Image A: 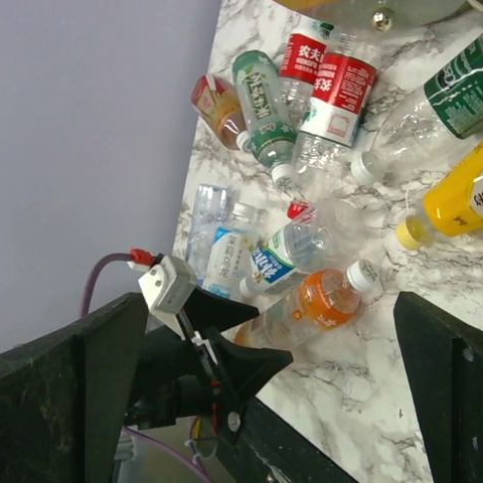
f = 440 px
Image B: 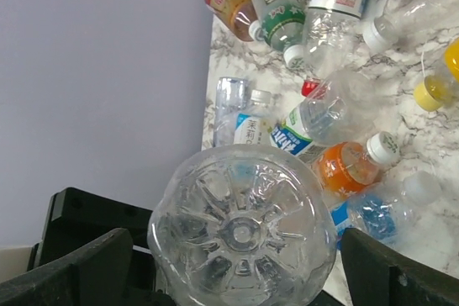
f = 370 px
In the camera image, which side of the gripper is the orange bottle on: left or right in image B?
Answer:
right
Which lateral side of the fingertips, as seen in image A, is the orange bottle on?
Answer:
right
